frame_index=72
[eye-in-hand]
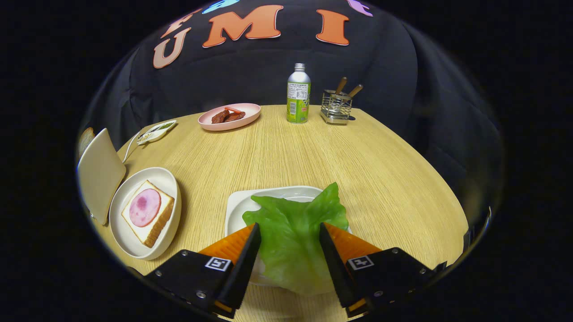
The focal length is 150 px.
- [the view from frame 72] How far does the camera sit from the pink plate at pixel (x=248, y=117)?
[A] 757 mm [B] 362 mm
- [B]
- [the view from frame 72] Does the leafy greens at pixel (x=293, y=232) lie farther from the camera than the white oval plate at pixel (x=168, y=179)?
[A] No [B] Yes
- [A]
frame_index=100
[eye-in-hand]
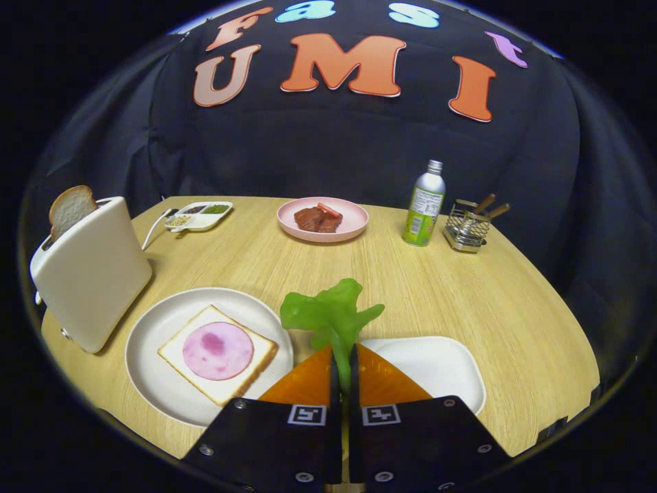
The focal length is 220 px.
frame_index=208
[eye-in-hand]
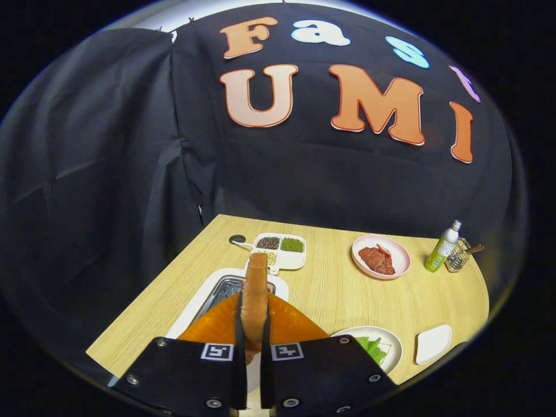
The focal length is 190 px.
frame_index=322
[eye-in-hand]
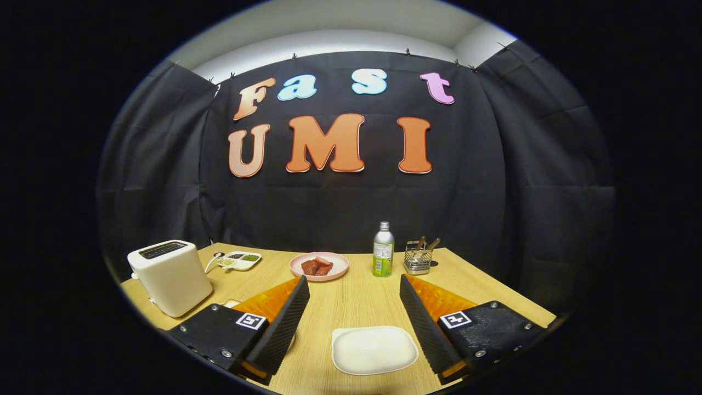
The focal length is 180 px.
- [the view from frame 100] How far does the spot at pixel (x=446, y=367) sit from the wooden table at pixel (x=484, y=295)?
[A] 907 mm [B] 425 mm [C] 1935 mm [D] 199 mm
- [D]
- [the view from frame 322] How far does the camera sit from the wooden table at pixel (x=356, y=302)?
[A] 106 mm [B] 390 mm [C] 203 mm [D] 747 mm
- [B]
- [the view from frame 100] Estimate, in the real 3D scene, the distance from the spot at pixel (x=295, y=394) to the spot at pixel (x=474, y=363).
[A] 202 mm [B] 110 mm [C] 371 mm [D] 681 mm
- [A]
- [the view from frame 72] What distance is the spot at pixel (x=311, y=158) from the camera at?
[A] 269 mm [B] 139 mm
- [A]
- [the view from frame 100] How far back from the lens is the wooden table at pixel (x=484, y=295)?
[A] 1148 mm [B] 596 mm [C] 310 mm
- [C]
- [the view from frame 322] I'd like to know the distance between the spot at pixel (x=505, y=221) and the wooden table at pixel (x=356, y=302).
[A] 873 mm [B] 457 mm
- [A]
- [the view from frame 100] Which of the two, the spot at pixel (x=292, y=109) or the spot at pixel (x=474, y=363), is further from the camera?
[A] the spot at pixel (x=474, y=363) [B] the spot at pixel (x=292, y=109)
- [B]
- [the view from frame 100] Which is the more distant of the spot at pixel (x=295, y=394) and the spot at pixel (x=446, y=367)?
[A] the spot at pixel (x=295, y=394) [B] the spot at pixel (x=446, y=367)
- [B]
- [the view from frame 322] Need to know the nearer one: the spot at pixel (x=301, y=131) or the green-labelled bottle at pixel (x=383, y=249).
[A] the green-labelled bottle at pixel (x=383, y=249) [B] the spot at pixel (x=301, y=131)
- [A]
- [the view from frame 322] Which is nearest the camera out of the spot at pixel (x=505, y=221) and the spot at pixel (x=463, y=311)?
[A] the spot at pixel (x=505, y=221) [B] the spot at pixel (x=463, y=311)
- [B]
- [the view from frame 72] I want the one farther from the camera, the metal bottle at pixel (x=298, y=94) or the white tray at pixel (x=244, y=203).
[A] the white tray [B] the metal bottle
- [B]
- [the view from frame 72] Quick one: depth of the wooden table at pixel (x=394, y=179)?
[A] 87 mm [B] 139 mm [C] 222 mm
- [C]
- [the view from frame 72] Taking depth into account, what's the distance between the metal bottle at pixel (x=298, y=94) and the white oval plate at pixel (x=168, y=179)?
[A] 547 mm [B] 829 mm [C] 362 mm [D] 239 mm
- [C]
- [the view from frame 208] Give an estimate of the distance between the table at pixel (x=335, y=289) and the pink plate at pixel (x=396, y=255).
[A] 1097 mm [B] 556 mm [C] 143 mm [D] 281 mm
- [D]
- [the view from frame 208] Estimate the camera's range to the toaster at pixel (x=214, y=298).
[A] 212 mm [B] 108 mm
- [A]
